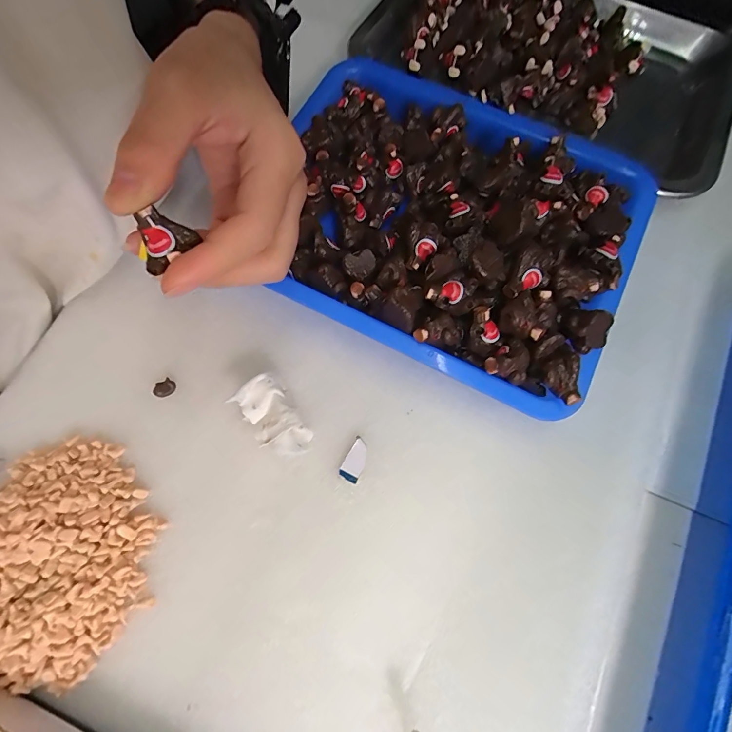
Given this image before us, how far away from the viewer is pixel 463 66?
0.269 metres

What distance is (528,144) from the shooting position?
242 millimetres

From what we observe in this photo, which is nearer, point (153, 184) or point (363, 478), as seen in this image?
point (153, 184)

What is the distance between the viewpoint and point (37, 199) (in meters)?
0.174

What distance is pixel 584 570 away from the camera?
205 millimetres

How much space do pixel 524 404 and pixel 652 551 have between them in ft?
0.360

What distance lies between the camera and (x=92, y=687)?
0.583ft

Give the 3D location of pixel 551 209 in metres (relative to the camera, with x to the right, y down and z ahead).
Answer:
(0.100, -0.085, 0.210)

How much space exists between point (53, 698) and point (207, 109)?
26.2 centimetres

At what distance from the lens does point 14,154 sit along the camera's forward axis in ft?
0.522

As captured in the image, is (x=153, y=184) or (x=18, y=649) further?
(x=18, y=649)

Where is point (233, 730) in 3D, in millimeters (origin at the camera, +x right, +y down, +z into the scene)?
(-59, 163, 174)

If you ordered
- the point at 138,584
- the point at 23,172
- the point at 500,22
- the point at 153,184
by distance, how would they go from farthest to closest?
the point at 500,22 → the point at 138,584 → the point at 23,172 → the point at 153,184

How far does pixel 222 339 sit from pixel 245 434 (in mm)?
56

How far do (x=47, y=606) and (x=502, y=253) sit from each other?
0.881 ft

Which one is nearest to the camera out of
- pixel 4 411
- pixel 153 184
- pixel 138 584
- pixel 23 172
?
pixel 153 184

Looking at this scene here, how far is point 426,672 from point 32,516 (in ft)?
0.653

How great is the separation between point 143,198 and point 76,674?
0.210 meters

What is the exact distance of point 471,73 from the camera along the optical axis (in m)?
0.266

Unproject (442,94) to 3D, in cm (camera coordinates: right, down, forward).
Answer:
(5.0, -17.7, 25.4)

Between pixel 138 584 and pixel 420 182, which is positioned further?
pixel 420 182

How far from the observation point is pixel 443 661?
0.187 m

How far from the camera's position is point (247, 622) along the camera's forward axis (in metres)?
0.190
